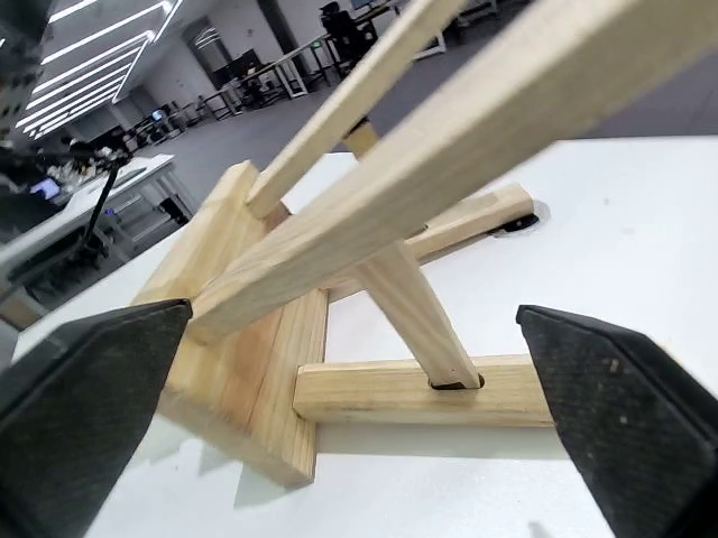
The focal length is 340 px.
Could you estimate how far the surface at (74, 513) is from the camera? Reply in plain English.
Close to 6.3 centimetres.
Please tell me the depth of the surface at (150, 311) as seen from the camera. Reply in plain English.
8.4 centimetres from the camera.
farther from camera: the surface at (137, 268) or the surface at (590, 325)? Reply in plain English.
The more distant is the surface at (137, 268).
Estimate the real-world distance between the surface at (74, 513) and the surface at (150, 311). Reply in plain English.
My estimate is 4.3 centimetres.
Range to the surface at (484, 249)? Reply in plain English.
Estimated at 28.8 centimetres.
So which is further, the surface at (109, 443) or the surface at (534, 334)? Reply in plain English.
It's the surface at (534, 334).
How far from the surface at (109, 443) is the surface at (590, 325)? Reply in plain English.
Looks like 10.4 centimetres.
